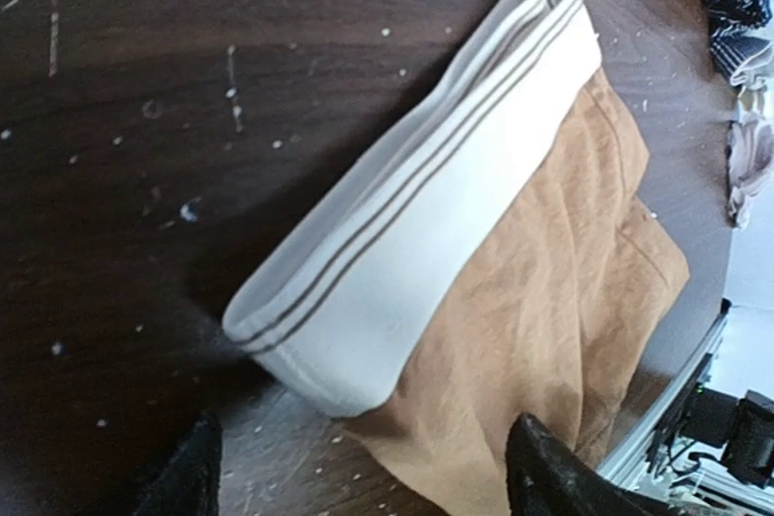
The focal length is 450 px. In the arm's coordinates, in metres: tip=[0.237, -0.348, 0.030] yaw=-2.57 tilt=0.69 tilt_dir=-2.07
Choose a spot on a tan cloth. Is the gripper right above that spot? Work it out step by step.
Tan cloth: pixel (547, 318)
Where the gripper would land: (314, 398)
Error right in the picture ≈ 0.084 m
Error up in the picture ≈ 0.007 m
Picture right, in the arm's axes = (cos(yaw), sin(yaw)) = (cos(-2.57), sin(-2.57)) = (-0.841, -0.541)
Picture up, in the arm's axes = (-sin(yaw), cos(yaw)) = (0.541, -0.841)
Move = error right × picture right + error up × picture up = 0.084 × (-0.841, -0.541) + 0.007 × (0.541, -0.841) = (-0.067, -0.051) m
Target = tip + move = (0.237, -0.348) + (-0.067, -0.051) = (0.170, -0.399) m
Distance to move = √((-0.067)² + (-0.051)²) = 0.084 m
Lined up (within 0.02 m)? 0.084 ≥ 0.02, so no
